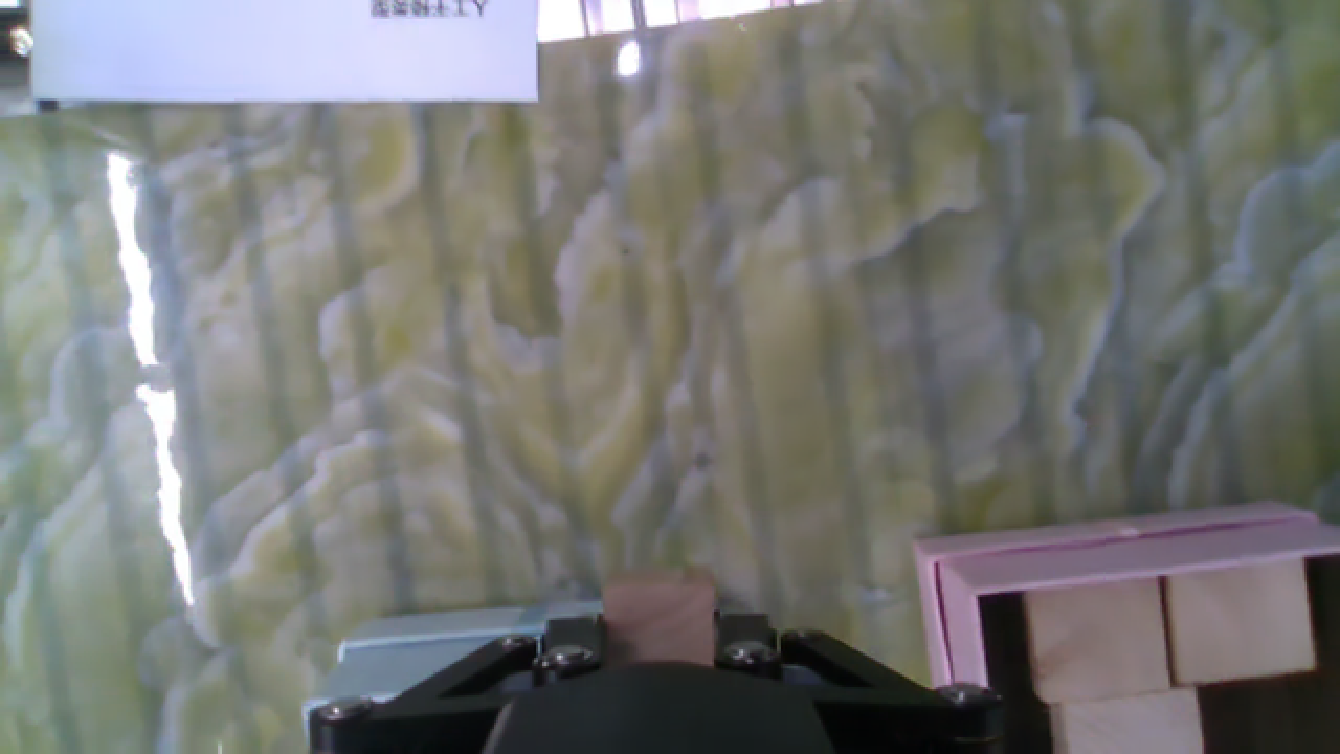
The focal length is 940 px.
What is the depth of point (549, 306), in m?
0.407
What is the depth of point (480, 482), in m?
0.411
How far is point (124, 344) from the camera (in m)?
0.412
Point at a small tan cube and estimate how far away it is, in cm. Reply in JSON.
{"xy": [1240, 614], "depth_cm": 34.8}
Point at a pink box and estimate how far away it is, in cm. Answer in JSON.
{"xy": [974, 566], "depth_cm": 36.5}
